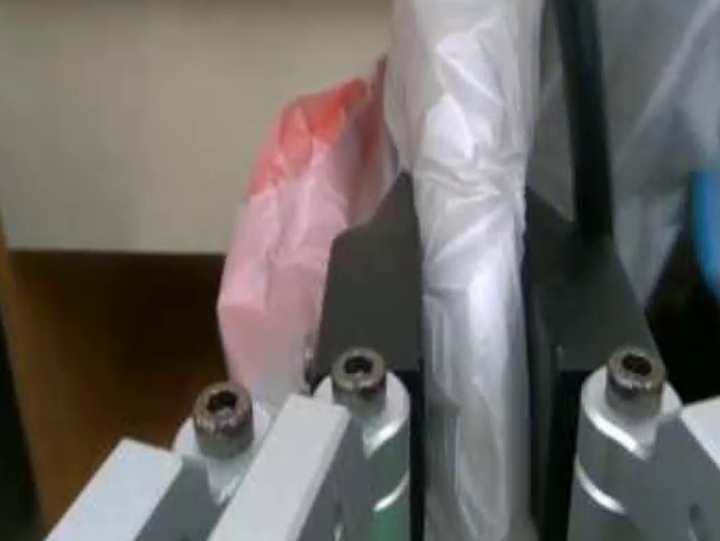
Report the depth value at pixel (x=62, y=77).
Around 41.7 cm.
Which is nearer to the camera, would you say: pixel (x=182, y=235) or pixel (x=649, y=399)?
Pixel (x=649, y=399).
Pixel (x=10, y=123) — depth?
Around 43.2 cm.
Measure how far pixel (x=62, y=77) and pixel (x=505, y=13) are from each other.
Around 36.7 cm.
